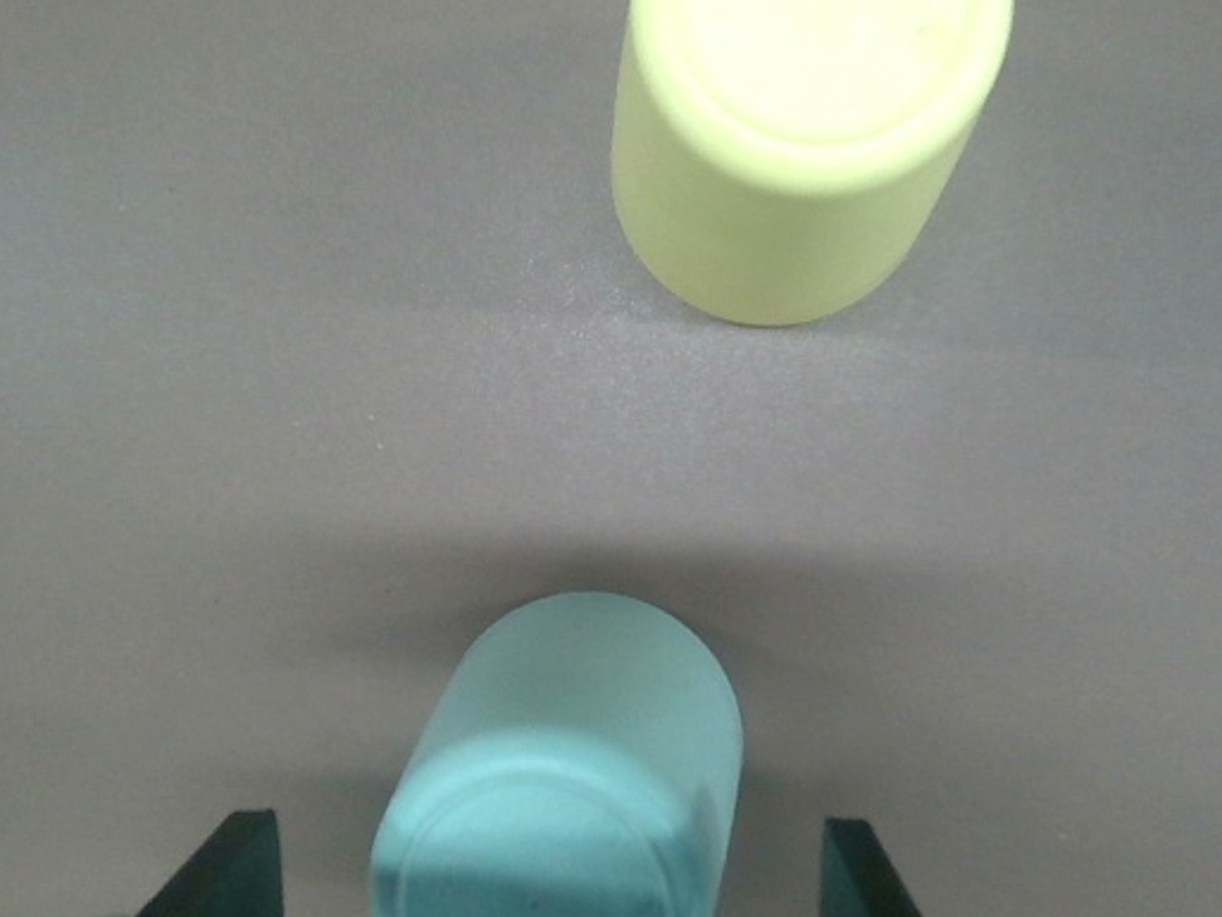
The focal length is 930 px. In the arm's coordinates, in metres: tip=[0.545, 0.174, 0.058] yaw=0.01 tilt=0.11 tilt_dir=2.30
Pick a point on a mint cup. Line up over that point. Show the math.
Mint cup: pixel (560, 856)
Going straight down, the gripper lands at: (559, 841)
Gap right in the picture ~ 0.003 m
Gap up in the picture ~ 0.008 m
Picture right, in the arm's axes = (cos(yaw), sin(yaw)) = (cos(0.01), sin(0.01)) = (1.000, 0.010)
Picture up, in the arm's axes = (-sin(yaw), cos(yaw)) = (-0.010, 1.000)
Move = gap right * picture right + gap up * picture up = 0.003 * (1.000, 0.010) + 0.008 * (-0.010, 1.000) = (0.003, 0.008) m
Target = tip + move = (0.545, 0.174) + (0.003, 0.008) = (0.548, 0.182) m
Distance to move = sqrt(0.003**2 + 0.008**2) = 0.009 m
Lined up before the move (within 0.02 m)? 0.009 < 0.02, so yes
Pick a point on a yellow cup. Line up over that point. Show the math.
Yellow cup: pixel (811, 113)
Going straight down, the gripper lands at: (559, 841)
Gap right in the picture ~ 0.041 m
Gap up in the picture ~ 0.118 m
Picture right, in the arm's axes = (cos(yaw), sin(yaw)) = (cos(0.01), sin(0.01)) = (1.000, 0.010)
Picture up, in the arm's axes = (-sin(yaw), cos(yaw)) = (-0.010, 1.000)
Move = gap right * picture right + gap up * picture up = 0.041 * (1.000, 0.010) + 0.118 * (-0.010, 1.000) = (0.040, 0.118) m
Target = tip + move = (0.545, 0.174) + (0.040, 0.118) = (0.585, 0.292) m
Distance to move = sqrt(0.040**2 + 0.118**2) = 0.125 m
Lined up before the move (within 0.02 m)? 0.125 >= 0.02, so no
